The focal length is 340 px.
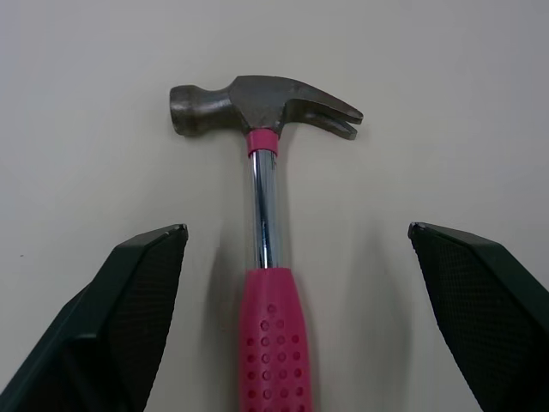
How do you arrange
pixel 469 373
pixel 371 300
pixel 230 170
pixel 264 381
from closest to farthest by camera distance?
pixel 469 373, pixel 264 381, pixel 371 300, pixel 230 170

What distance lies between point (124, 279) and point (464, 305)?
0.236ft

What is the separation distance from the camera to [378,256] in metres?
0.122

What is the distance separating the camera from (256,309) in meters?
0.102

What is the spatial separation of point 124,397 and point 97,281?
0.023 metres

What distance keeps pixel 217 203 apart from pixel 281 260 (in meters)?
0.038

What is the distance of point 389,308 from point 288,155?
0.230 ft

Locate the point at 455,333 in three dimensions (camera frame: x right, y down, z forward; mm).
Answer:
(43, 30, 78)

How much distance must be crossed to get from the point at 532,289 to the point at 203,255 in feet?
0.319

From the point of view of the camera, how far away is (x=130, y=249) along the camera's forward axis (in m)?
0.071

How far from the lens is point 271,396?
0.093 m

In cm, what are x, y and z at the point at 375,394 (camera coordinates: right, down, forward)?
(3.2, 6.0, 10.7)

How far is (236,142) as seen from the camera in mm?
143

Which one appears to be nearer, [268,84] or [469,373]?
[469,373]

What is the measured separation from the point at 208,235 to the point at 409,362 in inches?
3.23

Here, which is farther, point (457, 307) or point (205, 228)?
point (205, 228)

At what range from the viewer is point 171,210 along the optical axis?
5.18 inches

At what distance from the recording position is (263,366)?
3.77 inches

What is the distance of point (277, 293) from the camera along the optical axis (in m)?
0.103

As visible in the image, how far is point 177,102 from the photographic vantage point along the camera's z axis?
130 mm

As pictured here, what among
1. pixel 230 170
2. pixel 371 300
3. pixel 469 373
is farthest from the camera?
pixel 230 170

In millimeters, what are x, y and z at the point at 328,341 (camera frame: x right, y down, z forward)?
(18, 46, 114)

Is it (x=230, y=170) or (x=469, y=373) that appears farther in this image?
(x=230, y=170)
